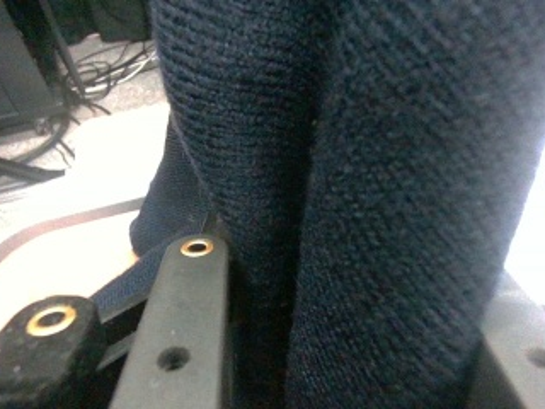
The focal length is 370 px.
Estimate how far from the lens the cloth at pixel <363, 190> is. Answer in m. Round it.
0.05 m

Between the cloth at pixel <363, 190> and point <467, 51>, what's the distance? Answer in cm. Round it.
2 cm

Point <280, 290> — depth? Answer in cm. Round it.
8 cm

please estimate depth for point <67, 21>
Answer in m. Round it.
1.81 m

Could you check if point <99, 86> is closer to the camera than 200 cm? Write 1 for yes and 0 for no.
1

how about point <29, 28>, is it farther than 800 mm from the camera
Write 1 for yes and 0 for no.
1

